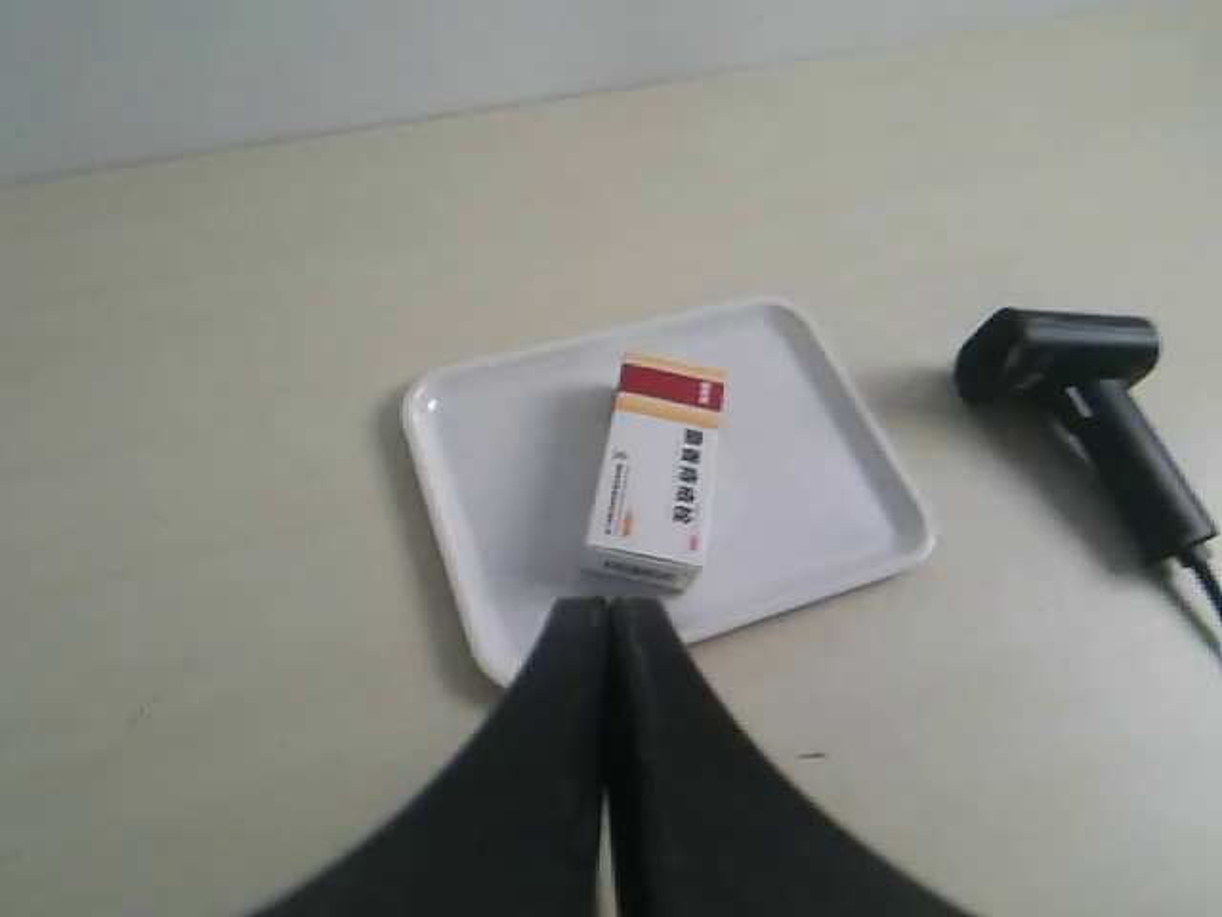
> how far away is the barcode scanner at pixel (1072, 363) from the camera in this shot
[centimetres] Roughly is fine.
Somewhere near 54 centimetres.
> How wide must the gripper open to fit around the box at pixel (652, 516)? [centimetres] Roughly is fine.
Maybe 6 centimetres.
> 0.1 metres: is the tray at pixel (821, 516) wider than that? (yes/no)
yes
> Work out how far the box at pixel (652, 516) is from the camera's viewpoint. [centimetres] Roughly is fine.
Around 47 centimetres.
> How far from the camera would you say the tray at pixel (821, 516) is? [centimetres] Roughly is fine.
That's 52 centimetres.
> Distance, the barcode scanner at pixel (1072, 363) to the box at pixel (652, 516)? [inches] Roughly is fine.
Close to 10 inches.
